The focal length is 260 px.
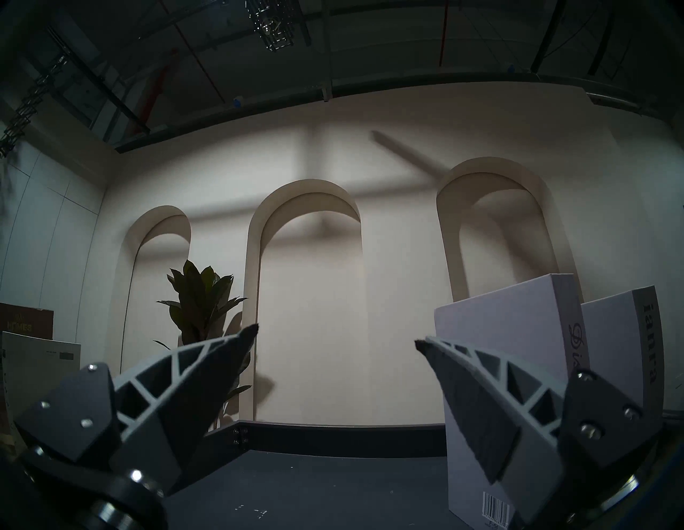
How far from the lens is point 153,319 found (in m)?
1.97

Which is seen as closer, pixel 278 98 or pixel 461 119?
pixel 461 119

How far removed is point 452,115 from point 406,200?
0.83 m

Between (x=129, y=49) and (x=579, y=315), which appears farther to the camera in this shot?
(x=129, y=49)

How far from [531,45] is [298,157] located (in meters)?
3.94

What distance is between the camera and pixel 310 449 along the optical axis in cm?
44.1

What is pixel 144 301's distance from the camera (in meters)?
2.04

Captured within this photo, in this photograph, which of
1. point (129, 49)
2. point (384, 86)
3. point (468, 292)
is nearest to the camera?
point (468, 292)

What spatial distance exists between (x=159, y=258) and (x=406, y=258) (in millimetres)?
2052

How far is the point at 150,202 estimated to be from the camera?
82.69 inches

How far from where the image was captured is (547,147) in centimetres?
161.0

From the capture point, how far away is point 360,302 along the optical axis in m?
1.73

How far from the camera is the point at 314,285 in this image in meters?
1.82

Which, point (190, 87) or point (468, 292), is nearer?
point (468, 292)

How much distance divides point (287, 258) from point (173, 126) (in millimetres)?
1834

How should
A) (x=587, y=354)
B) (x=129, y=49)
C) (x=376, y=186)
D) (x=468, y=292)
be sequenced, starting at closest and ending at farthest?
(x=587, y=354) → (x=468, y=292) → (x=376, y=186) → (x=129, y=49)

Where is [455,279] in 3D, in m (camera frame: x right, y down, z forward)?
(0.765, 0.084, 1.663)

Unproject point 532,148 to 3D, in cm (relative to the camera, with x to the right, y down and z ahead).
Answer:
(137.6, -84.0, 163.0)

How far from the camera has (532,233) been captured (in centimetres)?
164.8

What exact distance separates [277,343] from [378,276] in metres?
0.82

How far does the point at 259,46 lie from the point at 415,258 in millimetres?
3597

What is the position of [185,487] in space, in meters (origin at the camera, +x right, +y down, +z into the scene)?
(-0.218, 0.315, 0.303)

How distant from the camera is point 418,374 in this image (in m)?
1.37
